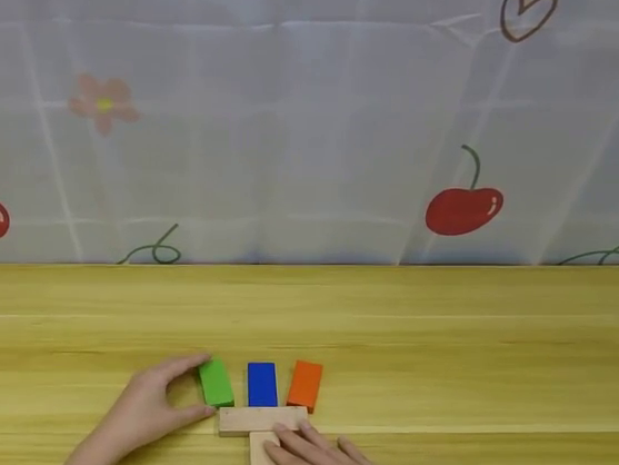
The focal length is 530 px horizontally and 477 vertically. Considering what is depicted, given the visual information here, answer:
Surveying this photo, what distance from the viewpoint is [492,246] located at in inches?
29.28

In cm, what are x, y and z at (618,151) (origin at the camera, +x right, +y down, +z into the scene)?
(34.6, -9.7, 66.9)

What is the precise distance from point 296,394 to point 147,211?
1.003ft

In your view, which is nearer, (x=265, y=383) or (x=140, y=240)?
(x=265, y=383)

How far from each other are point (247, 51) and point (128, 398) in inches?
14.84

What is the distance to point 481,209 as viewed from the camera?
703 mm

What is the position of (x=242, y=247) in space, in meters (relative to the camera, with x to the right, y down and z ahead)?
(-0.089, 0.022, 0.697)

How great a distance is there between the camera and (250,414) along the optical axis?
509mm

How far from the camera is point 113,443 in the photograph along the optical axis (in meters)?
0.419

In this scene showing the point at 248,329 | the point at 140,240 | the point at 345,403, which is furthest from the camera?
the point at 140,240

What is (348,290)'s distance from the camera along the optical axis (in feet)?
2.248

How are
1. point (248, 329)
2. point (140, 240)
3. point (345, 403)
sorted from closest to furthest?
point (345, 403)
point (248, 329)
point (140, 240)

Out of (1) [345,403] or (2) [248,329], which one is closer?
(1) [345,403]

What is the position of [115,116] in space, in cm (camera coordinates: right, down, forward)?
(-20.4, -13.5, 55.7)

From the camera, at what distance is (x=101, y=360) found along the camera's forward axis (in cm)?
55.9

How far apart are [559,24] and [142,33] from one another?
390mm

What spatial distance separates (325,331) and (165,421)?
0.740 ft

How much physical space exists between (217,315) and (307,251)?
16.0 centimetres

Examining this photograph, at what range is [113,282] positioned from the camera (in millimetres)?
661

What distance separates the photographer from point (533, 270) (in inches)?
29.87

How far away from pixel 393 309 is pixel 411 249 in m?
0.108

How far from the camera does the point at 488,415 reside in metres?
0.544
